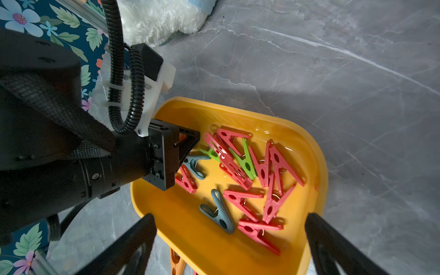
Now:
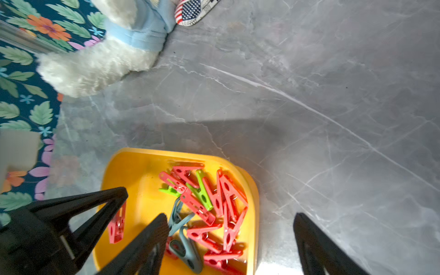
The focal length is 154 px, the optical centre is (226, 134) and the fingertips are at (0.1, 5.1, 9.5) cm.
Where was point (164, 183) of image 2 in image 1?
[205, 145]
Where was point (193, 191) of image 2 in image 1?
[236, 158]
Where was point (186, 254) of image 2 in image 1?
[218, 215]
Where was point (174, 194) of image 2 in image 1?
[214, 157]
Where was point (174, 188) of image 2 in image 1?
[215, 152]
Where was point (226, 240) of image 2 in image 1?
[267, 211]
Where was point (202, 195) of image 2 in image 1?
[245, 163]
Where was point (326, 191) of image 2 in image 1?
[395, 150]
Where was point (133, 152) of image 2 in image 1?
[184, 101]
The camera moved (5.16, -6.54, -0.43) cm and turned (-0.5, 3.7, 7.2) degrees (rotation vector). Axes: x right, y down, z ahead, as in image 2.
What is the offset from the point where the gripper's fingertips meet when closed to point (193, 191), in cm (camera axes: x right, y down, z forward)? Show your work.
Same point in image 1: (236, 158)
Lens distortion: small
Without the rotation = (236, 158) rotated by (0.5, -3.7, -7.2) degrees = (229, 156)
Parallax in x = 229 - 193 = 36 px
Pixels from centre = 229 - 226 = 3 px
Depth = (focal length × move right - pixels from centre × move ahead) / parallax = (154 × 5.16 - 3 × (-0.43)) / 36 = (794.64 - (-1.29)) / 36 = 795.93 / 36 = 22.1 cm
Right of the camera ≈ -4.7 cm
Down from the camera ≈ 7.7 cm
Offset = (right, down, depth) - fingertips = (-4.7, 7.7, 22.1) - (0.1, 5.1, 9.5) = (-4.8, 2.6, 12.6) cm
Between the fingers? no
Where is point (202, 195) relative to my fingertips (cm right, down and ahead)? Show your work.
Same point in image 1: (245, 163)
Lens distortion: small
Without the rotation = (245, 163) rotated by (0.5, -3.7, -7.2) degrees = (238, 159)
Parallax in x = 238 - 202 = 36 px
Pixels from centre = 238 - 226 = 12 px
Depth = (focal length × move right - pixels from centre × move ahead) / parallax = (154 × 5.16 - 12 × (-0.43)) / 36 = (794.64 - (-5.16)) / 36 = 799.8 / 36 = 22.2 cm
Right of the camera ≈ -3.5 cm
Down from the camera ≈ 8.3 cm
Offset = (right, down, depth) - fingertips = (-3.5, 8.3, 22.2) - (0.1, 5.1, 9.5) = (-3.6, 3.2, 12.7) cm
Between the fingers? no
